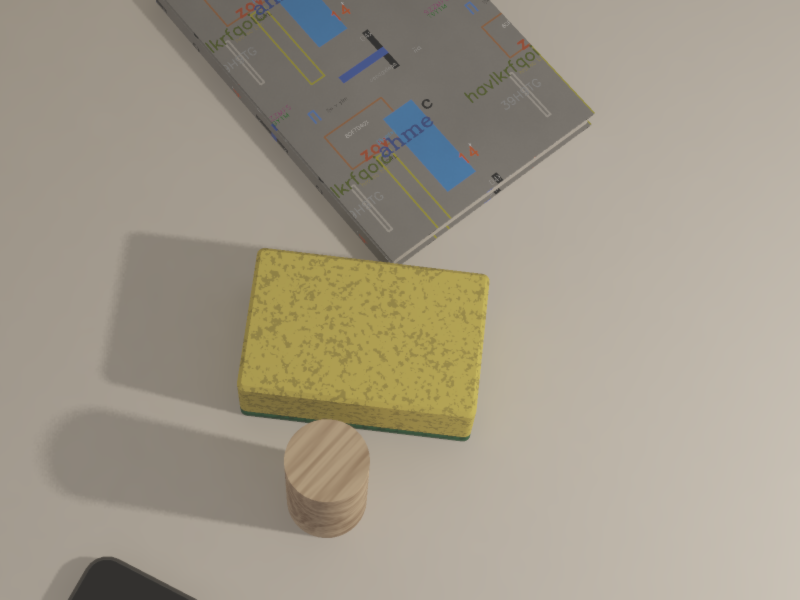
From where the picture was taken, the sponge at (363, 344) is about 0.799 m away.
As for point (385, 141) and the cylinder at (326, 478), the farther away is point (385, 141).
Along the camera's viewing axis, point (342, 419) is 0.813 m out.
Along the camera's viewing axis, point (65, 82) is 0.885 m out.
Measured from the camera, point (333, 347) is 0.798 m away.
